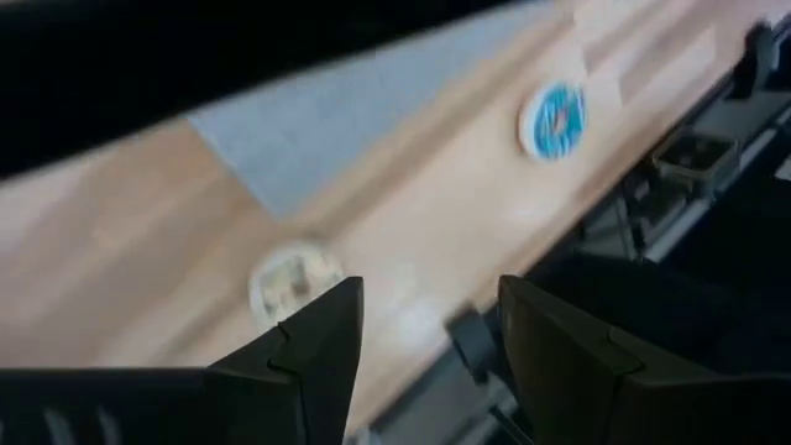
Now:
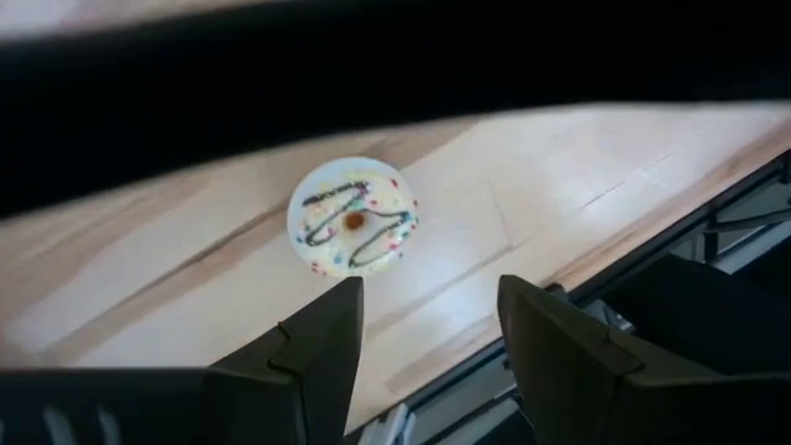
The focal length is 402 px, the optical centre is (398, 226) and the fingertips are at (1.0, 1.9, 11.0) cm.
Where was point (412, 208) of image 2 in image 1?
[340, 270]
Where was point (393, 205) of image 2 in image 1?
[325, 272]
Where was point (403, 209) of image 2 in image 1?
[333, 273]
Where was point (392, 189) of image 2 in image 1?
[323, 262]
